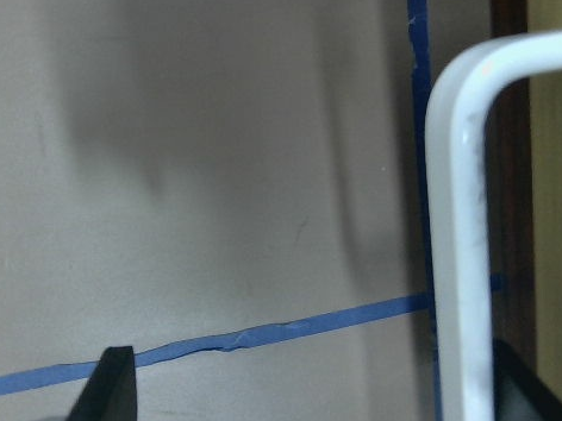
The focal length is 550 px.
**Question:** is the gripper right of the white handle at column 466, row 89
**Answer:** No.

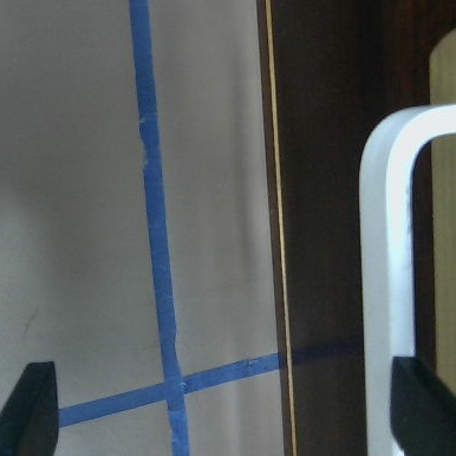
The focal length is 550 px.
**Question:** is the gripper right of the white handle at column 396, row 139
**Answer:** No.

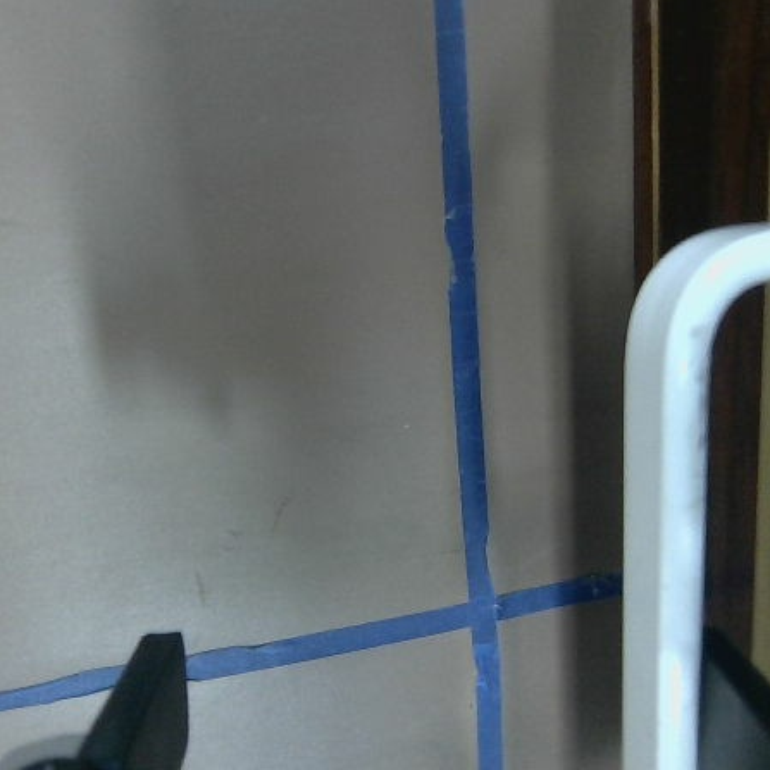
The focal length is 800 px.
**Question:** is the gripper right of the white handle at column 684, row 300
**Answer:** No.

